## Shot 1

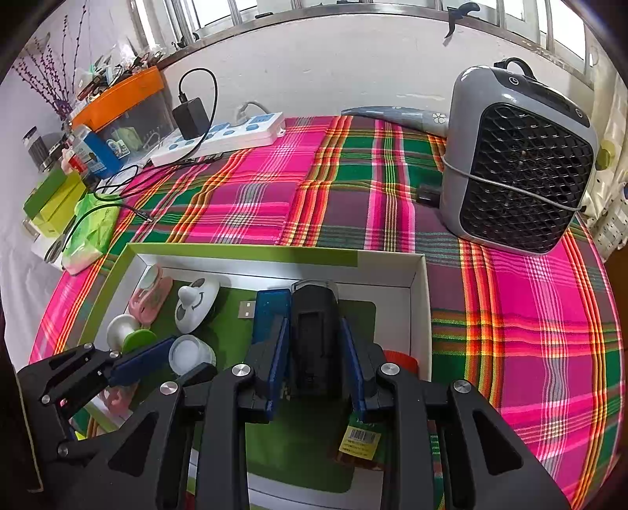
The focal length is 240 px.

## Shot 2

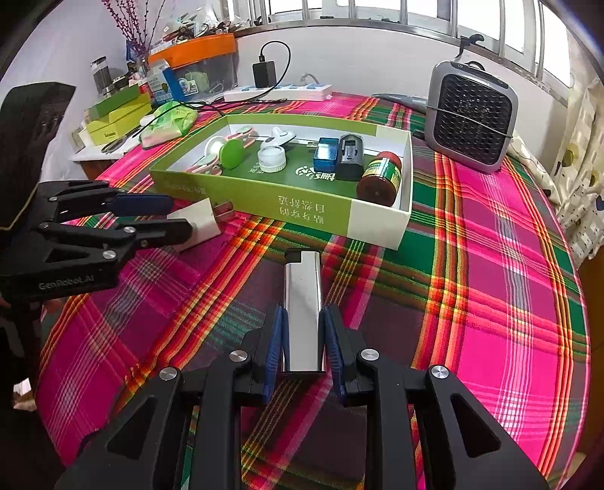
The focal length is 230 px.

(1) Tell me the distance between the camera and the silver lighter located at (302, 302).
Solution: 124 mm from the camera.
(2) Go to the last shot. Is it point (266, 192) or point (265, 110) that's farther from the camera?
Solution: Point (265, 110) is farther.
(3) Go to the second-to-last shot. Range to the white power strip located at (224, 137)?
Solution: It's roughly 302 mm from the lens.
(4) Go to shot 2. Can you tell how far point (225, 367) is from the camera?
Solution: Maybe 70 mm.
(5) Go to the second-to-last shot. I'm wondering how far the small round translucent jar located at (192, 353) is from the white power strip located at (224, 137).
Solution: Close to 302 mm.
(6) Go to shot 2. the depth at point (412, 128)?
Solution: It's about 303 mm away.
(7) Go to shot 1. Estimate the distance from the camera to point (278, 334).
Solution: About 102 mm from the camera.
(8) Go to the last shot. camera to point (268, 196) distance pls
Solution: Looks like 159 mm.
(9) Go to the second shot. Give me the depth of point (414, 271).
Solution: That's 141 mm.
